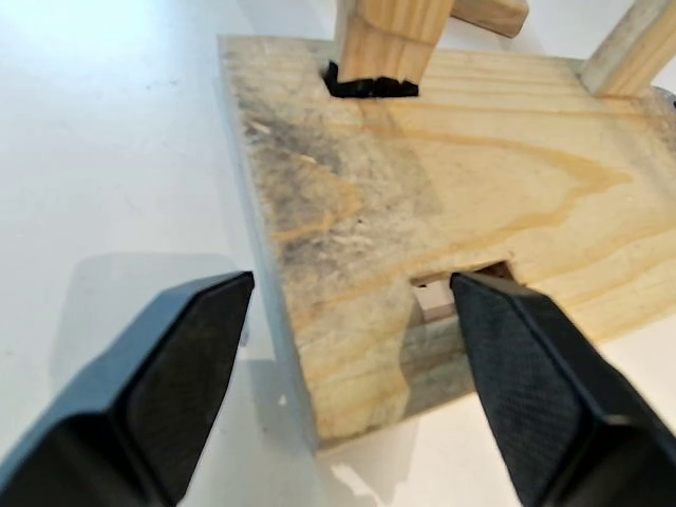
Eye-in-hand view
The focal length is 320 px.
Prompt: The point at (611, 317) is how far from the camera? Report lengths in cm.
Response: About 11.6 cm.

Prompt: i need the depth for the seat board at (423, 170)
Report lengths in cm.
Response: Maybe 12.3 cm.

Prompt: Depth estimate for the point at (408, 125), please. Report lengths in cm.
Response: I'd estimate 13.2 cm.

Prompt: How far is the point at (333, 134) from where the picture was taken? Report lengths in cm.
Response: That's 12.2 cm.

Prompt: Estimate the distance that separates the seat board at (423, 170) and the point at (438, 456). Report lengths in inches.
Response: The distance is about 4.0 in.

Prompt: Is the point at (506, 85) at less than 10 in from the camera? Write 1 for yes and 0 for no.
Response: 1

